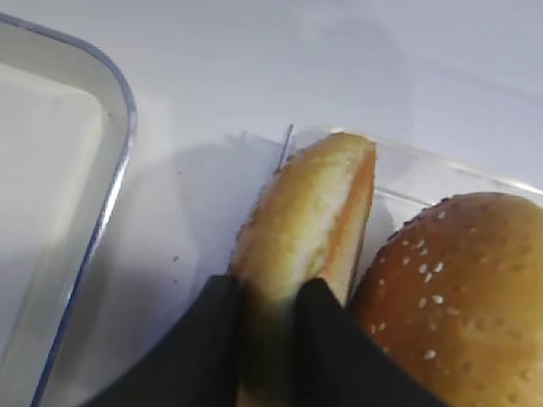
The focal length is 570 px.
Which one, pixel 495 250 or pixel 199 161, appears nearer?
pixel 495 250

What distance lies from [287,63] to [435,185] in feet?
0.248

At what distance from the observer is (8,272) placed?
0.203 metres

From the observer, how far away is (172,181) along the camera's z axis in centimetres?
21.5

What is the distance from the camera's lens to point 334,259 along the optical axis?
5.03 inches

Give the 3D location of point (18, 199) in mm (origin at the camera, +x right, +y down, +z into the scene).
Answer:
(-91, -1, 207)

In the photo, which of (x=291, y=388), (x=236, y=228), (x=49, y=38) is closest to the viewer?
(x=291, y=388)

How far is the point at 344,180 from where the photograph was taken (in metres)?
0.131

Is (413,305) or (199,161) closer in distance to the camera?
(413,305)

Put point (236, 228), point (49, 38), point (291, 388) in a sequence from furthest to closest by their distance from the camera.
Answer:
point (236, 228)
point (49, 38)
point (291, 388)

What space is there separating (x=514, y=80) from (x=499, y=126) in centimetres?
2.1

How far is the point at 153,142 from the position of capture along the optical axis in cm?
21.6

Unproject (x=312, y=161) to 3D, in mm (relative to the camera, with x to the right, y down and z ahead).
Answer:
(10, -10, 133)

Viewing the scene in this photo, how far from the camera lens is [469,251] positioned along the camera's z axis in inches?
5.20

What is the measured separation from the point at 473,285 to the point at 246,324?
5.1 centimetres

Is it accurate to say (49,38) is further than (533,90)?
No

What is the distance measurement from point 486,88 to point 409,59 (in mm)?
33

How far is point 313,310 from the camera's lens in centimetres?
10.2

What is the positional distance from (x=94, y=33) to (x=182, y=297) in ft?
0.347

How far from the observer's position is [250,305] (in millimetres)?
119

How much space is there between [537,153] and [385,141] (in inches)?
2.46

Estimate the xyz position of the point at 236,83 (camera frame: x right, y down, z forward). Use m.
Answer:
(-0.014, -0.047, 0.222)

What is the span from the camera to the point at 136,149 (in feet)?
0.706
